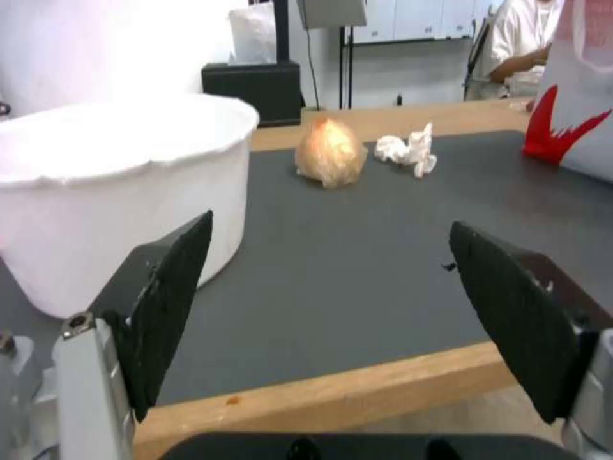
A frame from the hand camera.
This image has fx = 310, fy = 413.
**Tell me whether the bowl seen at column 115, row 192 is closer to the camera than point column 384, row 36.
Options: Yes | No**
Yes

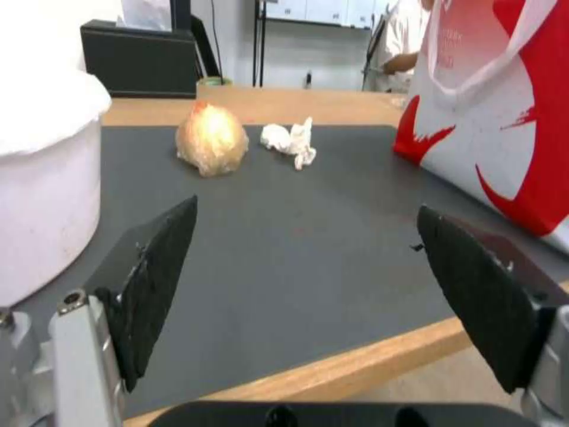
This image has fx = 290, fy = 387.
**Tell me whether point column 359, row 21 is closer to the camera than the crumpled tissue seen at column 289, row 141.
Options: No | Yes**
No

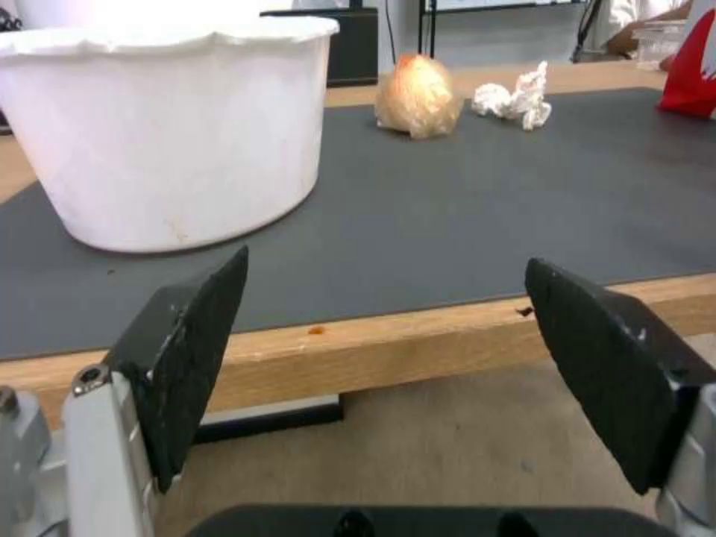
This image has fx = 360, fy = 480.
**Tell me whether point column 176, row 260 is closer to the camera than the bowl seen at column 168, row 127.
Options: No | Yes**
No

